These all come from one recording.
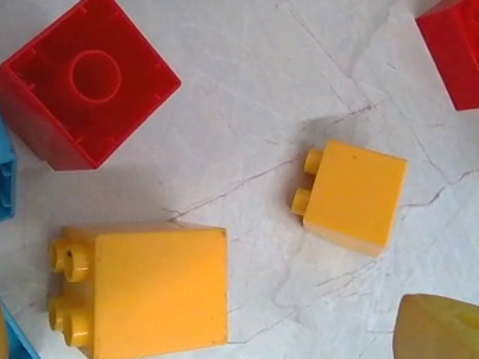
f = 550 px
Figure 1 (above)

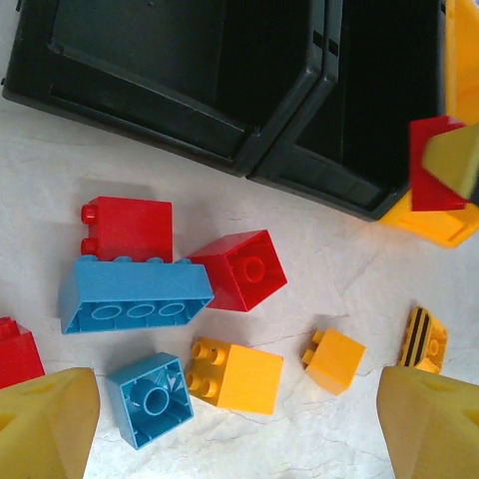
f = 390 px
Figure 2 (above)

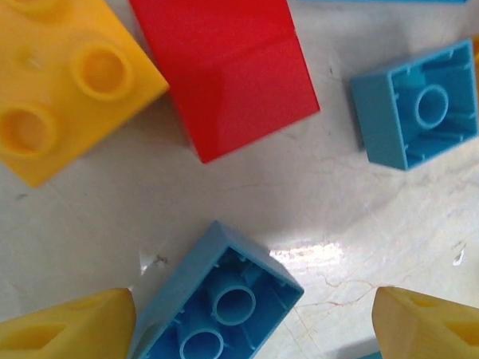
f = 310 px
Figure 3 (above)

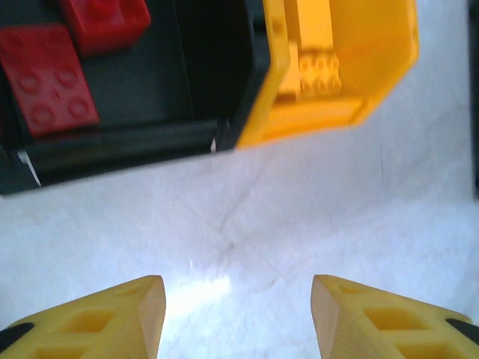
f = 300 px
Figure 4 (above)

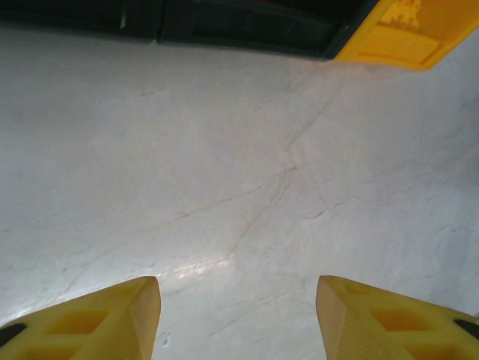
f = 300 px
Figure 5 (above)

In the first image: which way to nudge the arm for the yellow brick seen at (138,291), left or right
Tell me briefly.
Hmm, left.

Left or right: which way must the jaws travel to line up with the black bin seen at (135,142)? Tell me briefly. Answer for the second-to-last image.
My answer: left.

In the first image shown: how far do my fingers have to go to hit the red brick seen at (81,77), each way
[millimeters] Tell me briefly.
28 millimeters left, 23 millimeters up and 55 millimeters forward.

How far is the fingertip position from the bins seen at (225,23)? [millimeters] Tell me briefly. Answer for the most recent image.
Estimated at 126 millimeters.

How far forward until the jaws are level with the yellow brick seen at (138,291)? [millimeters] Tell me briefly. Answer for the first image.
39 millimeters forward.

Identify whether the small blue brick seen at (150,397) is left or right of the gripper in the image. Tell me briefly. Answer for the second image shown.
It's left for the small blue brick seen at (150,397).

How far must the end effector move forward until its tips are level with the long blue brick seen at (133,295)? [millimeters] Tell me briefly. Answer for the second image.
About 73 millimeters.

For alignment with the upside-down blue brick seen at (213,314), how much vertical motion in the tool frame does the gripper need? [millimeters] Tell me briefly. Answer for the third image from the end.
Go 2 millimeters down.

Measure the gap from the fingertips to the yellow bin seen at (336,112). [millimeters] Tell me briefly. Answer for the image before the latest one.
About 161 millimeters.

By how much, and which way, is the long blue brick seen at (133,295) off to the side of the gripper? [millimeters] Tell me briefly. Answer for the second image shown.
Approximately 44 millimeters left.

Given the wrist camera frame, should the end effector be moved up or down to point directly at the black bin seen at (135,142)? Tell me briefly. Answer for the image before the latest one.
In the picture, up.

